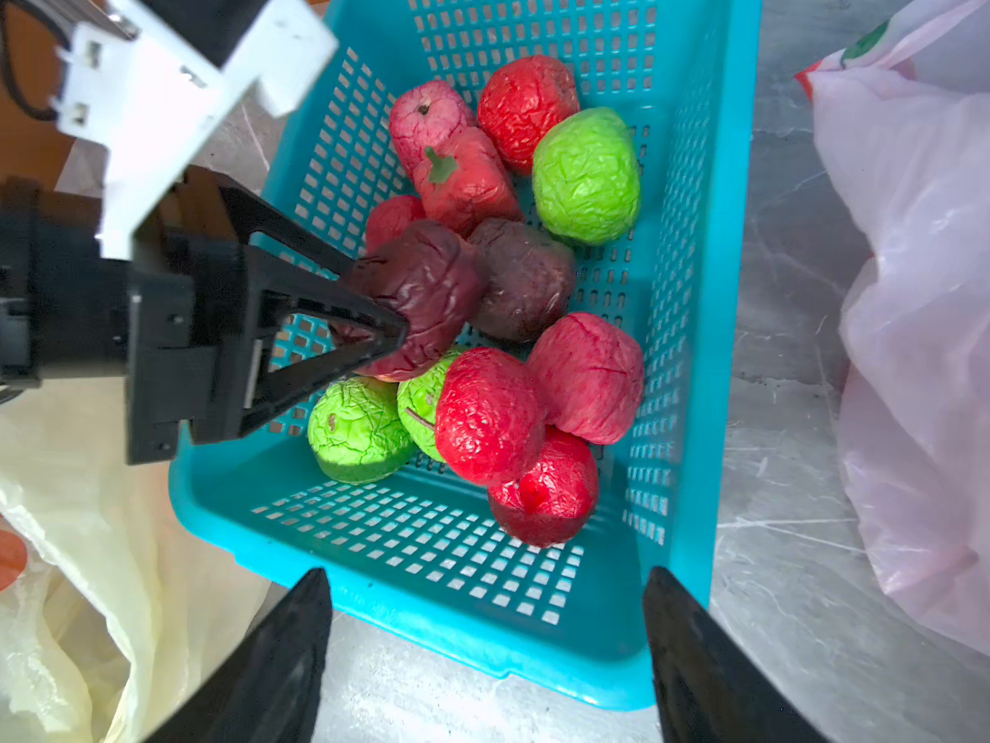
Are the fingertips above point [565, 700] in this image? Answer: yes
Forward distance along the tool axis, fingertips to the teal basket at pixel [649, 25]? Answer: approx. 10.7 in
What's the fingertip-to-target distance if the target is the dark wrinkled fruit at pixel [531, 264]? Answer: approx. 7.2 in
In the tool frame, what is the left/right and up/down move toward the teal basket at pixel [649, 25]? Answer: right: 3.9 in, then up: 5.2 in
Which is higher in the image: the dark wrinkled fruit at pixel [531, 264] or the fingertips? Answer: the dark wrinkled fruit at pixel [531, 264]
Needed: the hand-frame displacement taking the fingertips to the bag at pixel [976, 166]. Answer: right: 5.0 in, then up: 3.0 in, then forward: 2.4 in
